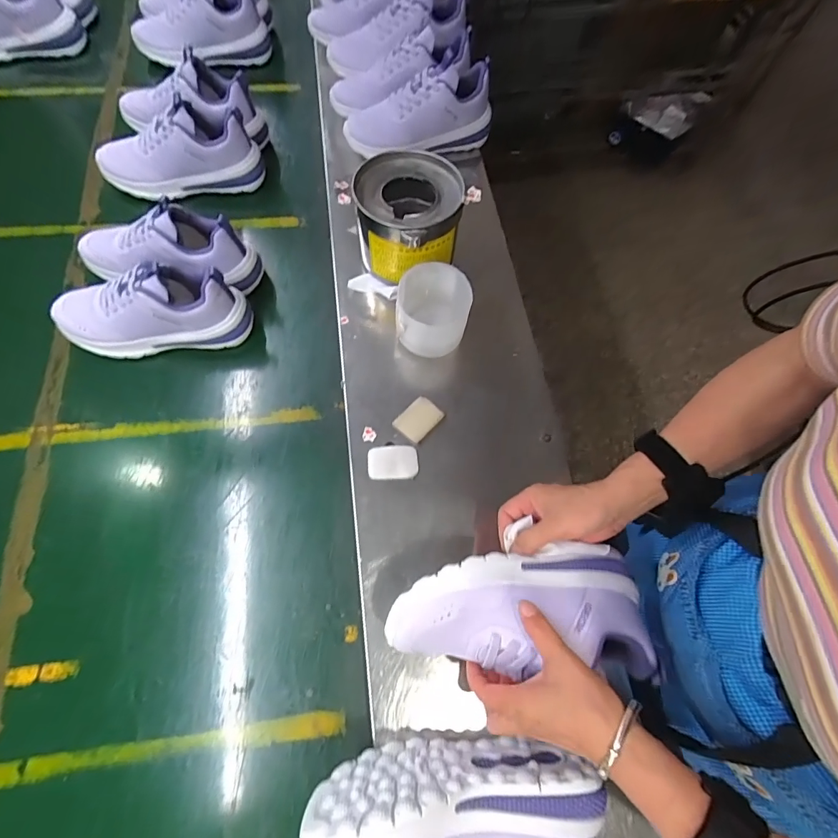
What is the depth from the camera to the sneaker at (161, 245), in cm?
57.4
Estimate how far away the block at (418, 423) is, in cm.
53.2
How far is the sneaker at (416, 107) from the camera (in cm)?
67.8
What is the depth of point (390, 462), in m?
0.50
